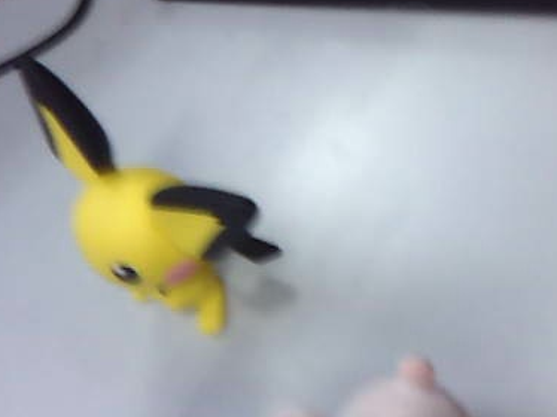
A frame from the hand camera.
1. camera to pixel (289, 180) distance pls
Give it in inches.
About 8.1 in
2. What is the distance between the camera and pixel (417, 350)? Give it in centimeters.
About 16.5 cm
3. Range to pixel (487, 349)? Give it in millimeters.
About 160 mm
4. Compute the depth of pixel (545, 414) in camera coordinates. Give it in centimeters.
About 14.8 cm
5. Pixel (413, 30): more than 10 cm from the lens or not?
Yes
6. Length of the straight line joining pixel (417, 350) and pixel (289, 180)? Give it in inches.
About 2.7 in
